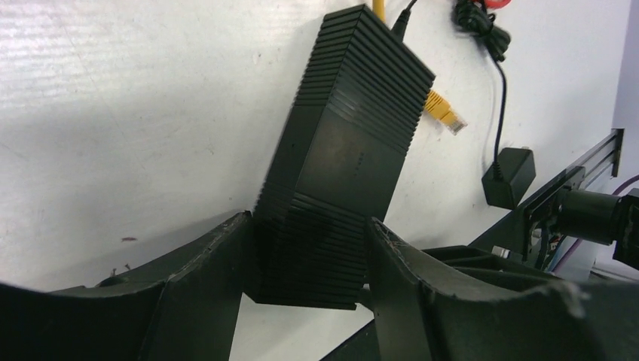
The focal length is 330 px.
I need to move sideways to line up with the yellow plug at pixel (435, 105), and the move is 0.082 m to the right.
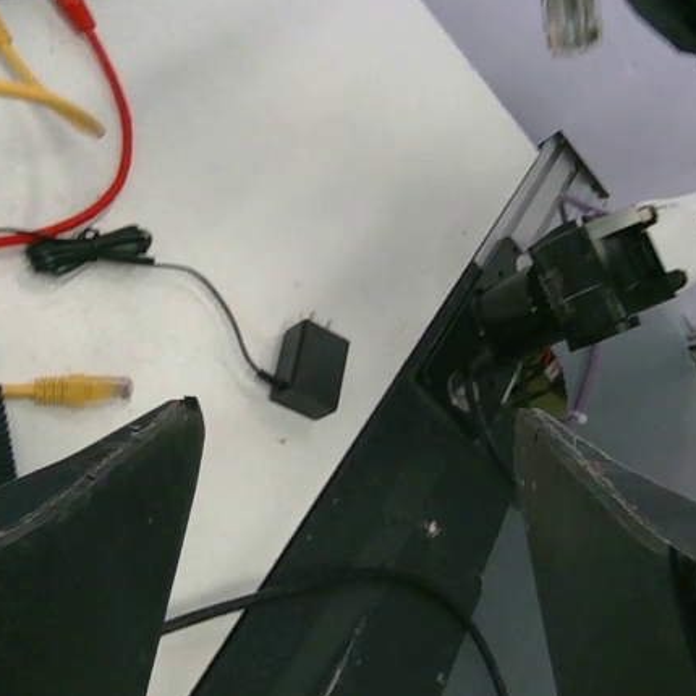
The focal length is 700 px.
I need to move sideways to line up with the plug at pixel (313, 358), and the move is 0.035 m to the left.
